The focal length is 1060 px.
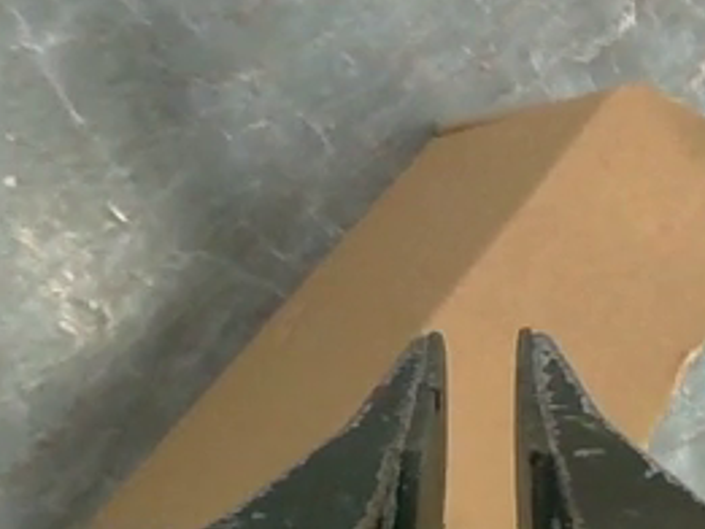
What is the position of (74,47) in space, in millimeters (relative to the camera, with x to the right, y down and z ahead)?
(-70, -56, 279)

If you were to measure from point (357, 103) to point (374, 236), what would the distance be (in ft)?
0.149

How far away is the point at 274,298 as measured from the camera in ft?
1.005

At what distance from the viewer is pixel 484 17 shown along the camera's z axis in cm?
34.2

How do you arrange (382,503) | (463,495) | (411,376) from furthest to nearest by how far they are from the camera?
(463,495)
(411,376)
(382,503)

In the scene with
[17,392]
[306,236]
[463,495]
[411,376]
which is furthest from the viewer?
[306,236]

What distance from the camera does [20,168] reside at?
273mm

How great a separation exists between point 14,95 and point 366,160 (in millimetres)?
100

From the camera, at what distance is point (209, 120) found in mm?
297

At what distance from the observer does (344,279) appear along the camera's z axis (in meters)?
0.287

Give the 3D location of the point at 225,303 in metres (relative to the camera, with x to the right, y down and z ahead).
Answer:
(-0.034, 0.011, 0.299)

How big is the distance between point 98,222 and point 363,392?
0.097 meters

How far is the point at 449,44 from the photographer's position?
1.099 feet

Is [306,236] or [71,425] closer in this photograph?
[71,425]

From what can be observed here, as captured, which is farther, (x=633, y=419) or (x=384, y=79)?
(x=384, y=79)

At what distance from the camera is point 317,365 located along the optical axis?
0.255 m

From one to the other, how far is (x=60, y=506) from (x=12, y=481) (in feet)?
0.045

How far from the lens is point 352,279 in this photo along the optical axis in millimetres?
281

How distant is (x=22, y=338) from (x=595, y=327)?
0.142m

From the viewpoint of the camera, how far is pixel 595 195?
0.233 m

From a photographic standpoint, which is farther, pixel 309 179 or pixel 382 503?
pixel 309 179

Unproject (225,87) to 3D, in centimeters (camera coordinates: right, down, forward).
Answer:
(-3.4, -4.9, 29.9)
